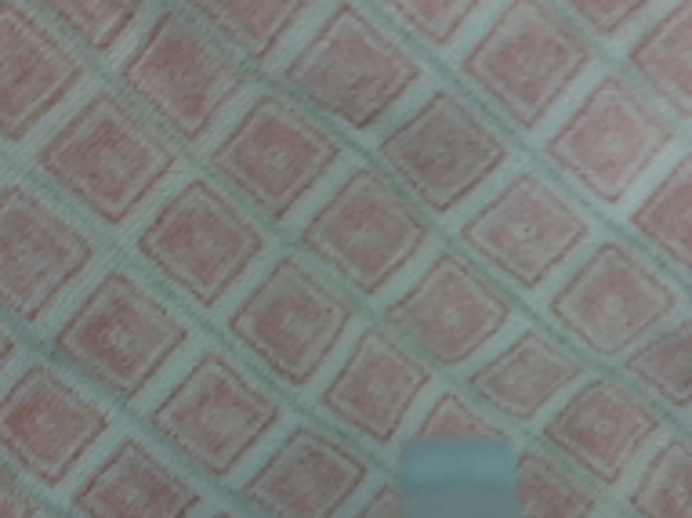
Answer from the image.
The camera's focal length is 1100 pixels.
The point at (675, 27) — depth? Around 7.8 in.
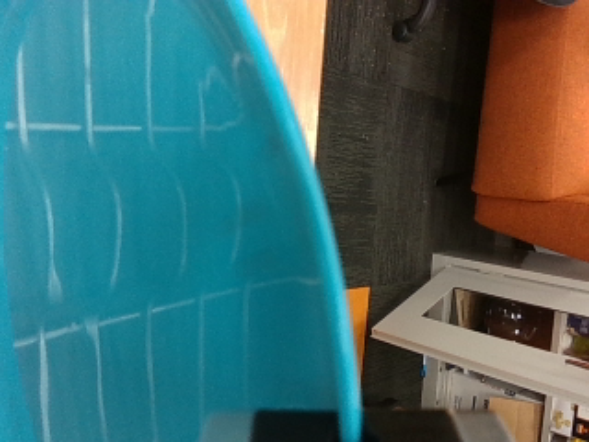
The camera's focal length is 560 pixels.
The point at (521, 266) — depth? Around 79.9 in.
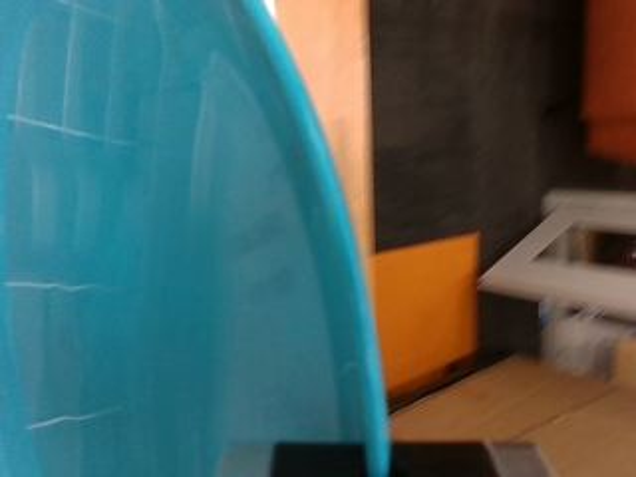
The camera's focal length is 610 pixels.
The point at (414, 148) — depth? Around 61.7 in.
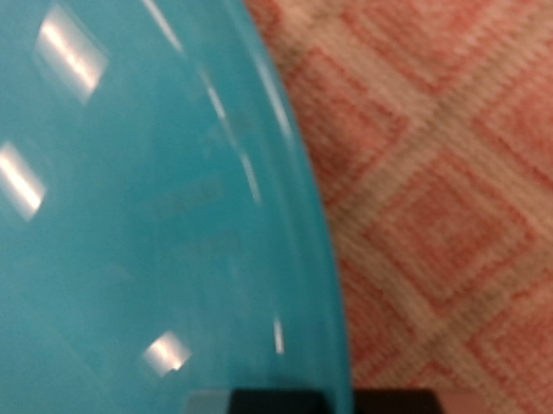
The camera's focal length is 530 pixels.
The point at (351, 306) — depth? Around 3.2 in.
